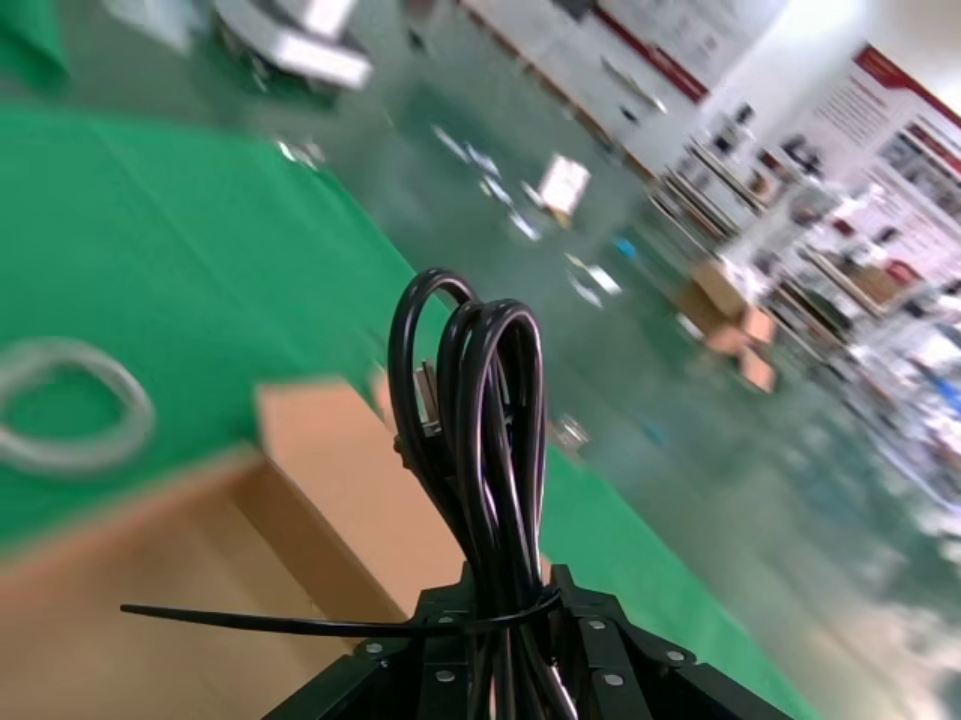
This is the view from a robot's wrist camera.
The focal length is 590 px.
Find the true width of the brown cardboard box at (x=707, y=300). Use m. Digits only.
0.347
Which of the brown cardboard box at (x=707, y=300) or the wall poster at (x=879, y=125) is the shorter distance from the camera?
brown cardboard box
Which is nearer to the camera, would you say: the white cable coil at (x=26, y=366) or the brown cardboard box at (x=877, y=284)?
white cable coil
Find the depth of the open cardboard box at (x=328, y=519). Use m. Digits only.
0.383
